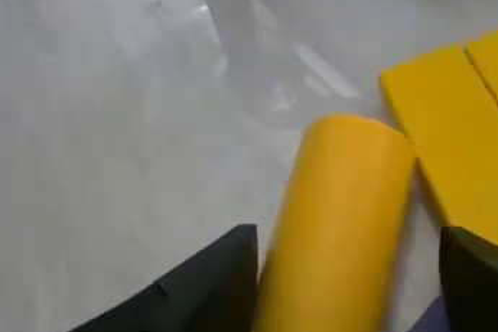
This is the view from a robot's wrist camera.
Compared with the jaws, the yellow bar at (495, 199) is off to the right.
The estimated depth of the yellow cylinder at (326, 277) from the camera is 0.10 meters.
